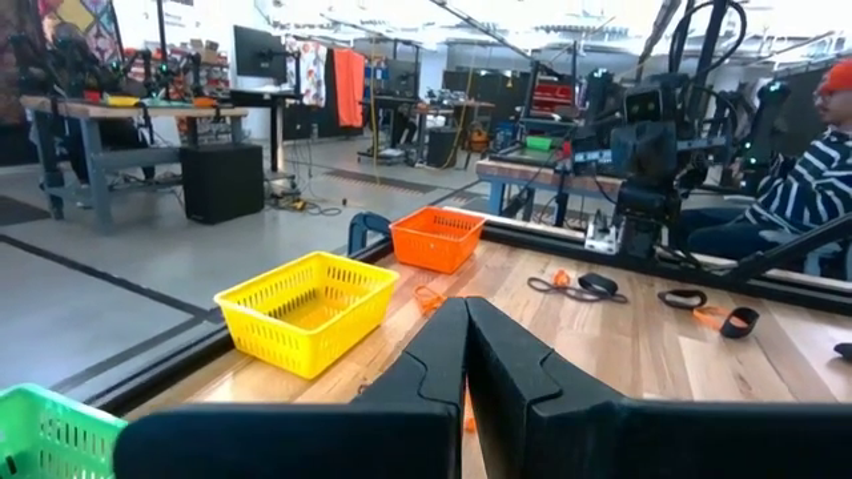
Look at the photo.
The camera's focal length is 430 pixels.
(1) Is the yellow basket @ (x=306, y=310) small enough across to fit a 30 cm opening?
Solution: Yes
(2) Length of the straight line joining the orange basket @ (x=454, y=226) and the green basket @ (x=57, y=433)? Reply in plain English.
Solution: roughly 60.2 cm
